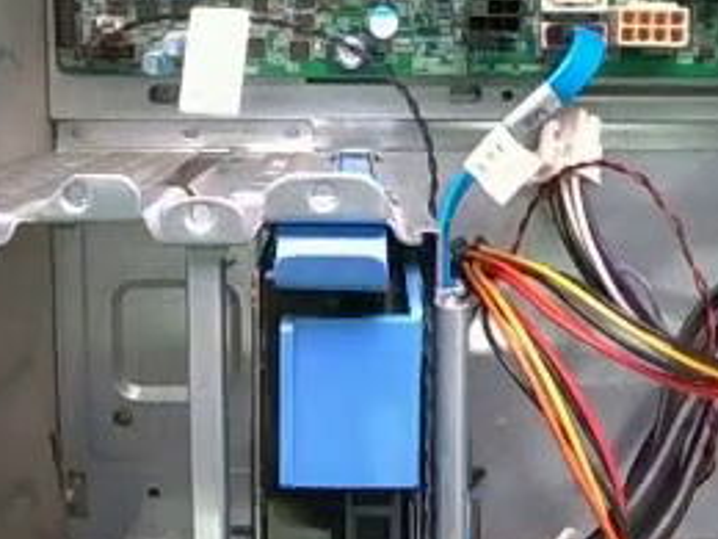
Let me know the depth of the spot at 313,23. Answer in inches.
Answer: 11.5in.
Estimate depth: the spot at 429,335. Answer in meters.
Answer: 0.174m.
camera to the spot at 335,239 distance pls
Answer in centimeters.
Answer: 16.3cm.
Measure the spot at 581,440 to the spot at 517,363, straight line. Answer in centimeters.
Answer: 2.2cm.
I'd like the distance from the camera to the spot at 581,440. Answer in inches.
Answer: 10.0in.
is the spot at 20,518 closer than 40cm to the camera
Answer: Yes.
